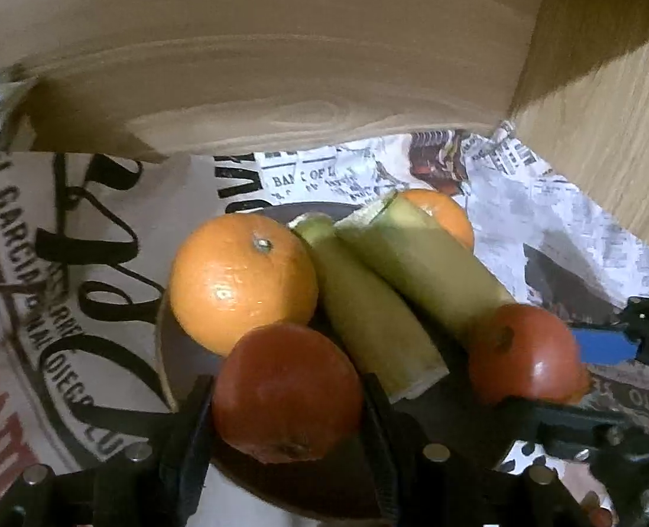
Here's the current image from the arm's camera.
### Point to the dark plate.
(324, 486)

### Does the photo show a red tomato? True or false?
True

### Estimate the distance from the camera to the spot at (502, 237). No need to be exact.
Roughly 0.30 m from the viewpoint.

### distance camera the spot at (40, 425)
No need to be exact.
About 0.12 m.

